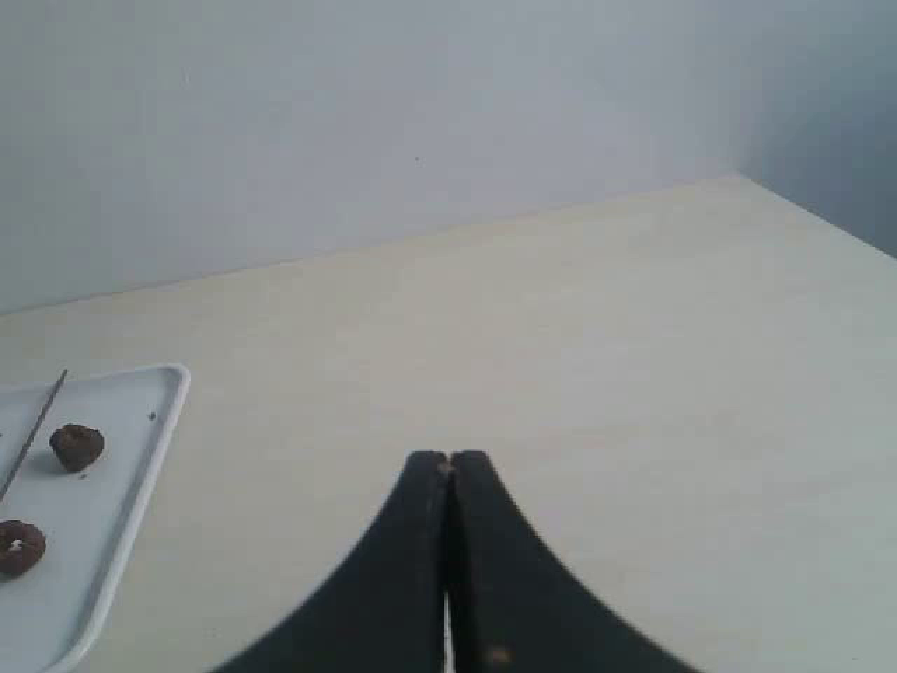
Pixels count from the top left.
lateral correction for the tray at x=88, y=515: left
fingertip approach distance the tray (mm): 234
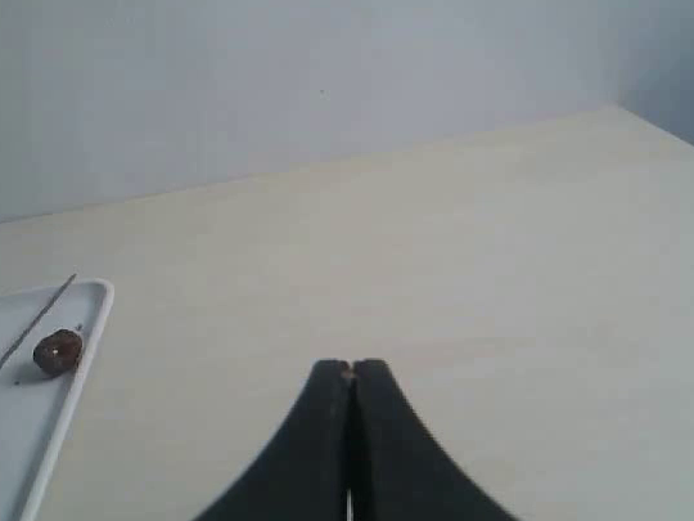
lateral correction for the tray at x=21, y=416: left
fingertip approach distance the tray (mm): 236
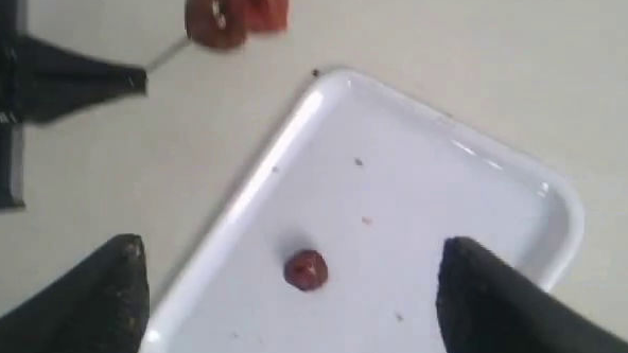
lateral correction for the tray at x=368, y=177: right
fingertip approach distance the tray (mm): 196
